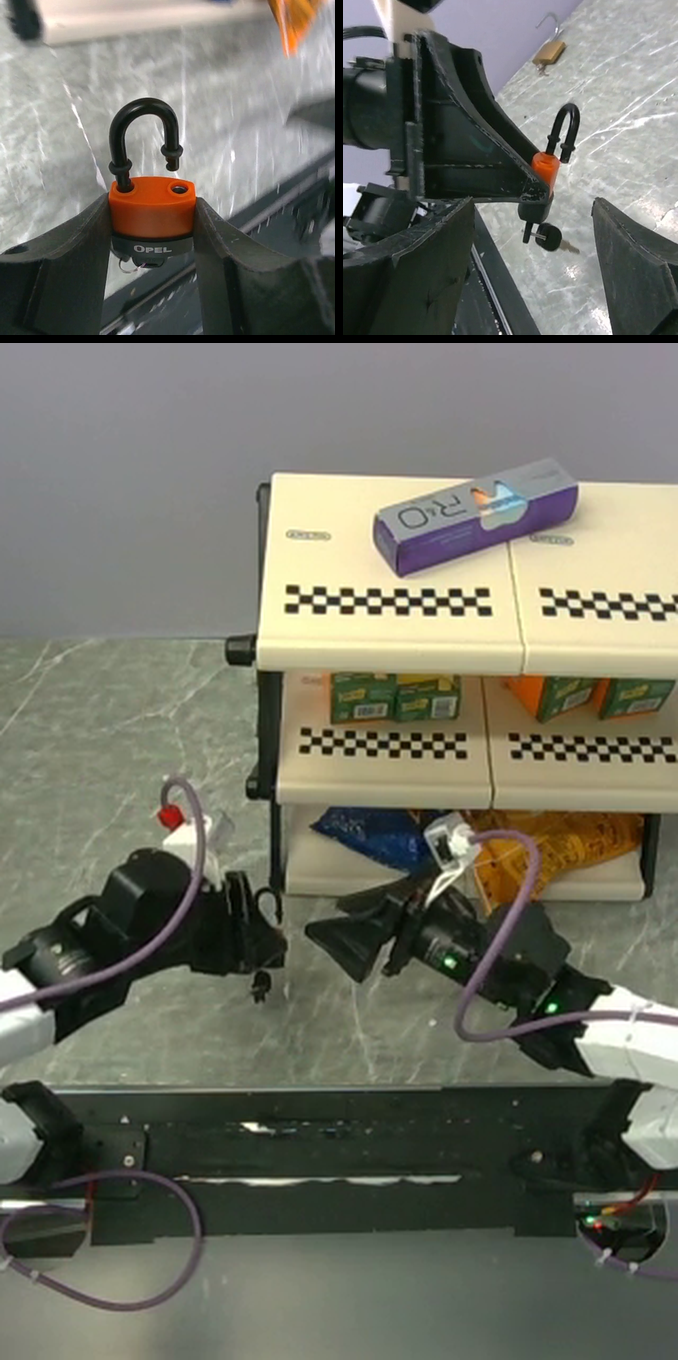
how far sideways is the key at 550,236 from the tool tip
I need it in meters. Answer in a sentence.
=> Taken left-right from the claw, the key at 550,236 is located 0.010m to the right.
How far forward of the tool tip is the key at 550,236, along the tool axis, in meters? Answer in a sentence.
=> Along where the gripper points, the separation between its tips and the key at 550,236 is 0.030m.
